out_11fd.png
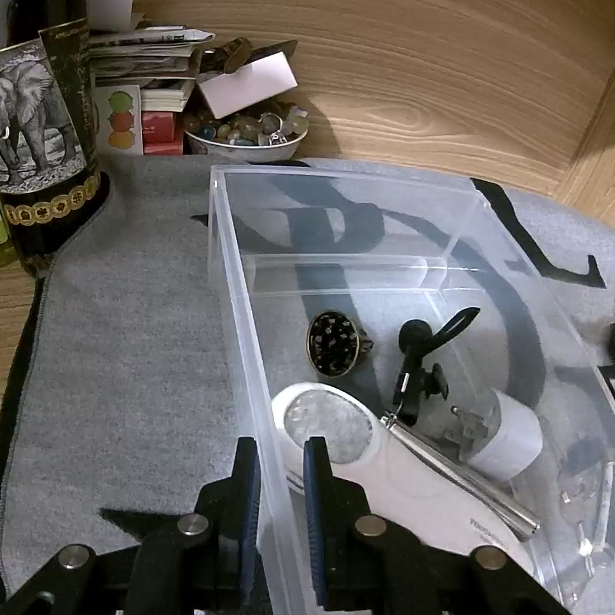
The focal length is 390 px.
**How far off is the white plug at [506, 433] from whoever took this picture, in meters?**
0.156m

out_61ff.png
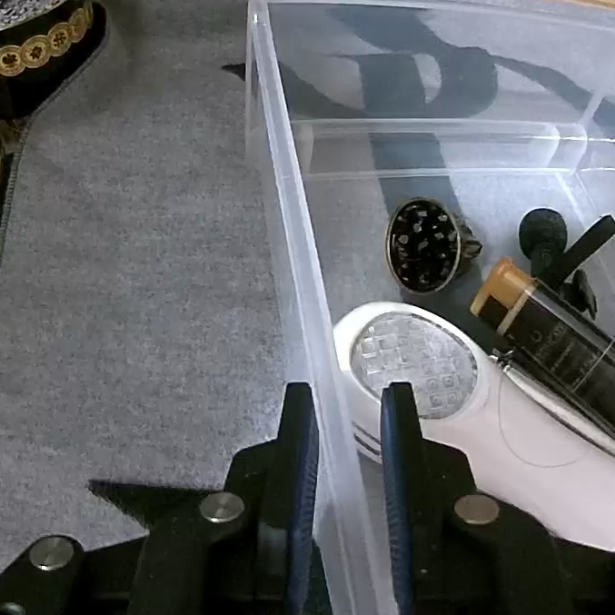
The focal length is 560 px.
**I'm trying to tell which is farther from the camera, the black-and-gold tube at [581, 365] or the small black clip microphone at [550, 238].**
the small black clip microphone

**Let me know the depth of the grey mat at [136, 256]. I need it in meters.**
0.197m

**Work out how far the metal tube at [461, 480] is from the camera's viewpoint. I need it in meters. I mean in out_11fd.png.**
0.152m

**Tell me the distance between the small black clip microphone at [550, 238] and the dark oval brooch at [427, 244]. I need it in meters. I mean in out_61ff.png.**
0.050m

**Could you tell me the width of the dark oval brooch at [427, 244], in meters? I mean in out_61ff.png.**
0.031m

